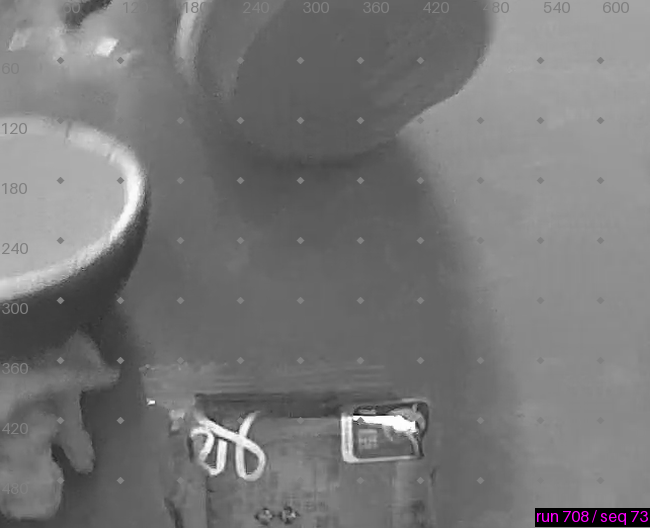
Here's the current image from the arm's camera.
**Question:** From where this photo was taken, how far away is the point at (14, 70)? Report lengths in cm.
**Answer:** It's 24.7 cm away.

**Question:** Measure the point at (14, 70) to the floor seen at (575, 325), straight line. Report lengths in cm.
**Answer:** roughly 20.7 cm

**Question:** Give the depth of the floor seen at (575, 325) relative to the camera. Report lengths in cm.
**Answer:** Close to 22.8 cm.

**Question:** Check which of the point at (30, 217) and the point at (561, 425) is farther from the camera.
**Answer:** The point at (561, 425) is the farther one.

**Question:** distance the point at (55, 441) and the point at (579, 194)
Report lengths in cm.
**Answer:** Somewhere around 17.9 cm.

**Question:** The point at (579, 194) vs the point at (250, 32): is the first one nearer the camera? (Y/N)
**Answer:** N

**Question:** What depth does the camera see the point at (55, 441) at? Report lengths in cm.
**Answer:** 18.3 cm.

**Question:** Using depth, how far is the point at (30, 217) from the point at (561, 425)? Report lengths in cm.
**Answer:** 16.1 cm or so.

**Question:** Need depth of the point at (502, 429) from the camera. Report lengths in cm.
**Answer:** 21.5 cm or so.

